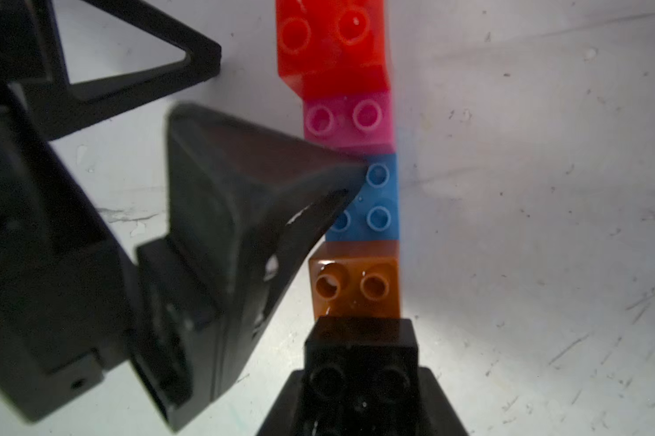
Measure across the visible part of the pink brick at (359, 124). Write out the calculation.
Real size ≈ 3.0 cm
Edges: (303, 130), (392, 122)
Size in the image = sqrt((392 - 303)^2 + (130 - 122)^2) = 89 px
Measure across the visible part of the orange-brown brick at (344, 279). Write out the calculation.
Real size ≈ 3.0 cm
Edges: (310, 280), (398, 279)
Size in the image = sqrt((398 - 310)^2 + (280 - 279)^2) = 88 px
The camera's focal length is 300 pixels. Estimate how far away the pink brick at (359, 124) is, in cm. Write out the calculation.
Distance = focal length * real size / size in the image = 300 * 3.0 / 89 = 10.1 cm
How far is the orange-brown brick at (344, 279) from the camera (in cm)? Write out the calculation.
Distance = focal length * real size / size in the image = 300 * 3.0 / 88 = 10.2 cm
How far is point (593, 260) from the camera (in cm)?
12.5
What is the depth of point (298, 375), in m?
0.09
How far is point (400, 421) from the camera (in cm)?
7.8
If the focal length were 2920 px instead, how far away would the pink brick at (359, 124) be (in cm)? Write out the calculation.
Distance = focal length * real size / size in the image = 2920 * 3.0 / 89 = 98.4 cm
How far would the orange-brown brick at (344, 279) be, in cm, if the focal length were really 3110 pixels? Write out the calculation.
Distance = focal length * real size / size in the image = 3110 * 3.0 / 88 = 106.0 cm
